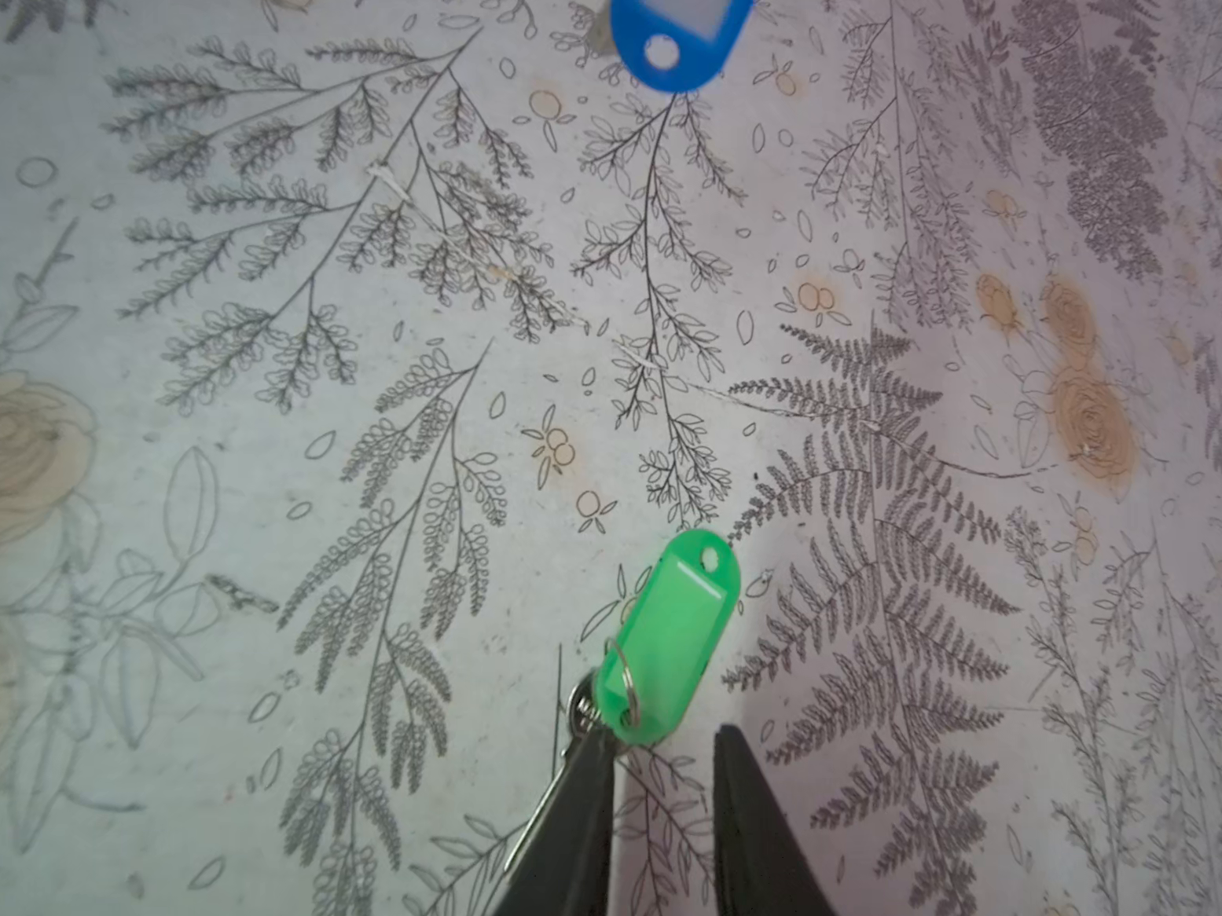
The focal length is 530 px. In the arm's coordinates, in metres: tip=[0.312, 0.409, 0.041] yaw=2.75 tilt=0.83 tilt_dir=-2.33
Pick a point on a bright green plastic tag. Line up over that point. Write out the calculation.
Bright green plastic tag: at (668, 636)
Spot straight below the gripper: (619, 738)
Error right in the image ≈ 0.011 m
Error up in the image ≈ 0.020 m
Image right, in the arm's axes = (cos(yaw), sin(yaw)) = (cos(2.75), sin(2.75)) = (-0.924, 0.382)
Image up, in the arm's axes = (-sin(yaw), cos(yaw)) = (-0.382, -0.924)
Move = error right * image right + error up * image up = 0.011 * (-0.924, 0.382) + 0.020 * (-0.382, -0.924) = (-0.018, -0.014) m
Target = tip + move = (0.312, 0.409) + (-0.018, -0.014) = (0.294, 0.395) m
Length of the move = sqrt((-0.018)^2 + (-0.014)^2) = 0.023 m
Lined up to begin with (within 0.02 m)? 0.023 >= 0.02, so no
